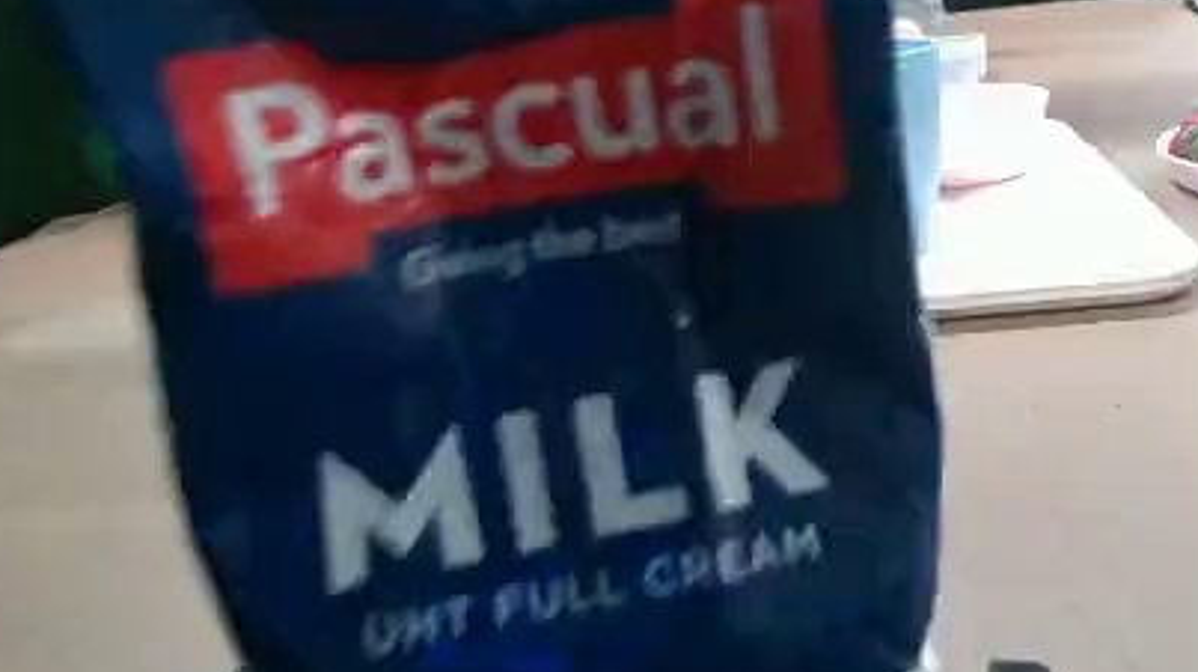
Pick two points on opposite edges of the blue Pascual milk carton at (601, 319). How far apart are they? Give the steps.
Physical size: about 6.5 cm
Opposite edges: (160, 382), (914, 275)
Size in pixels = sqrt((914 - 160)^2 + (382 - 275)^2) = 762 px
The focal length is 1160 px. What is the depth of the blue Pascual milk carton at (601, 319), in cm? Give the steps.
Depth = focal length * physical size / size in pixels = 1160 * 6.5 / 762 = 9.9 cm
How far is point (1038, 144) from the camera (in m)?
0.73
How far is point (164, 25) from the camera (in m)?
0.09
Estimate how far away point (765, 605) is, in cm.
10.4
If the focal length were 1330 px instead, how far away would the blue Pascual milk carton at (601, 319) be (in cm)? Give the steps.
Depth = focal length * physical size / size in pixels = 1330 * 6.5 / 762 = 11.3 cm
